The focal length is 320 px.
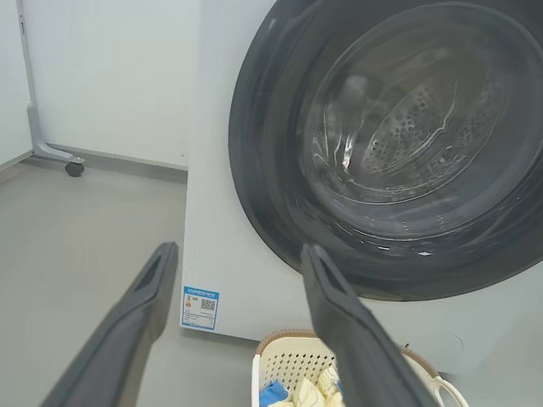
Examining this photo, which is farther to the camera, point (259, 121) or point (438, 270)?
point (438, 270)

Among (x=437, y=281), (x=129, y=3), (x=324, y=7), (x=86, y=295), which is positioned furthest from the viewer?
(x=129, y=3)

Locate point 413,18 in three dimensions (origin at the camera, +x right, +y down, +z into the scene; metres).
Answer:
(0.156, -0.205, 0.368)

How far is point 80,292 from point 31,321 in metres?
0.108

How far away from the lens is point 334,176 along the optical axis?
0.487 m

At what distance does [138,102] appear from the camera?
1.047 meters

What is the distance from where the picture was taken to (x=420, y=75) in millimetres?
418

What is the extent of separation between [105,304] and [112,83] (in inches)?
28.78

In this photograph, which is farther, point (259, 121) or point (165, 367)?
point (165, 367)

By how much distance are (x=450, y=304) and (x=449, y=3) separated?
0.446 metres

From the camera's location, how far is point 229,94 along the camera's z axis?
40.0 centimetres

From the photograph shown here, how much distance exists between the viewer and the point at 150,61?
98.4 cm

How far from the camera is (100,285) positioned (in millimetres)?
699

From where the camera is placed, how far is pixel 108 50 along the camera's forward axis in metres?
0.962

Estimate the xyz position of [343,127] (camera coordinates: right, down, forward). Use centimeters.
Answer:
(9.7, -10.5, 45.3)

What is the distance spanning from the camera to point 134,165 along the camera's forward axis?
3.980 feet

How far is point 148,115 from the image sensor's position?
1.070 meters

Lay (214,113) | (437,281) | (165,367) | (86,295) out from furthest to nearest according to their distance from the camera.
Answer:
(86,295) > (165,367) > (437,281) > (214,113)

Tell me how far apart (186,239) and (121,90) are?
0.764m

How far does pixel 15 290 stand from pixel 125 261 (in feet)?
0.783

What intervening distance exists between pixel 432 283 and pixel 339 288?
1.515ft

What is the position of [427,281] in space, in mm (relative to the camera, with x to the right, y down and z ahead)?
(223, 114, 486)

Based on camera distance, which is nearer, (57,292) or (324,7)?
(324,7)
